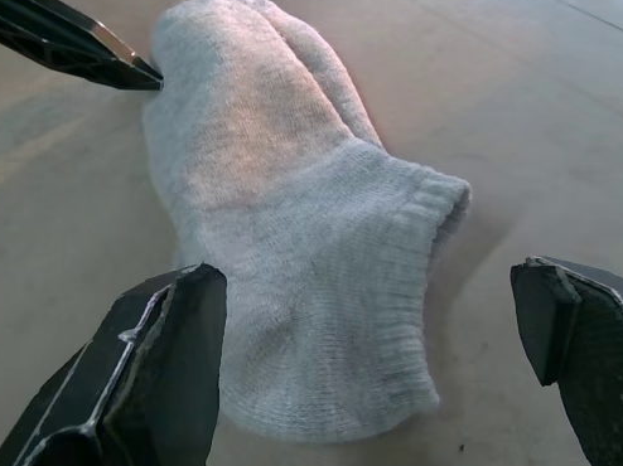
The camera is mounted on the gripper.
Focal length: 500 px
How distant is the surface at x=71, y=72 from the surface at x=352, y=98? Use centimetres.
Approx. 10.9 cm.
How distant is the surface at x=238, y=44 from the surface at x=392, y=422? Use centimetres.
Approx. 13.8 cm.
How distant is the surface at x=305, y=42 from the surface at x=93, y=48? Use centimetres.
Approx. 7.8 cm.
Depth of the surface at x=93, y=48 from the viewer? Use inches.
Approx. 7.0 in.
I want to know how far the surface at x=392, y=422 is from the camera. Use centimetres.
Approx. 12.5 cm.
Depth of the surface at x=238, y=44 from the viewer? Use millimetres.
Approx. 181 mm.
